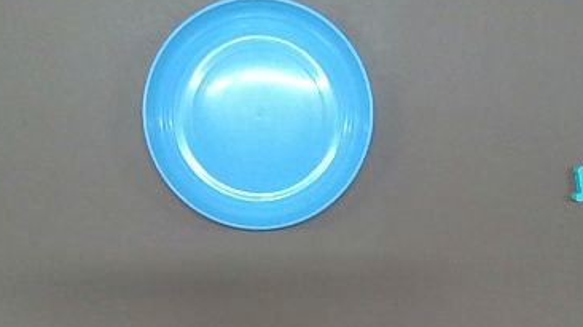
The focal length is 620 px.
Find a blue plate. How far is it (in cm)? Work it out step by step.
Pixel: (257, 106)
Endpoints: (144, 112), (371, 112)
Size in the image = 371 − 144 = 227 px
Actual size ≈ 19.6 cm
Distance = focal length × actual size ÷ size in the image = 620 × 19.6 ÷ 227 = 53.5 cm
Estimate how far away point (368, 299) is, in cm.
58.7
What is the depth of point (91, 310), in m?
0.574
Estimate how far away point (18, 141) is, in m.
0.545
